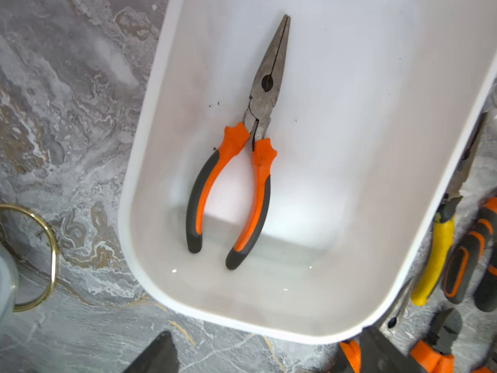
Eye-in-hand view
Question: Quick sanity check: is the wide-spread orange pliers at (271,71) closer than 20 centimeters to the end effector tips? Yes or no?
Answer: Yes

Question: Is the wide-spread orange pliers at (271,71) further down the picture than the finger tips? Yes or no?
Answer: No

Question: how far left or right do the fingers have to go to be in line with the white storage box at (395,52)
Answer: Right: 9.5 centimeters

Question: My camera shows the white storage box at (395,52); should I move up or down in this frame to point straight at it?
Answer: Up

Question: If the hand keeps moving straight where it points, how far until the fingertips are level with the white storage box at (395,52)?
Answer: 14.6 centimeters

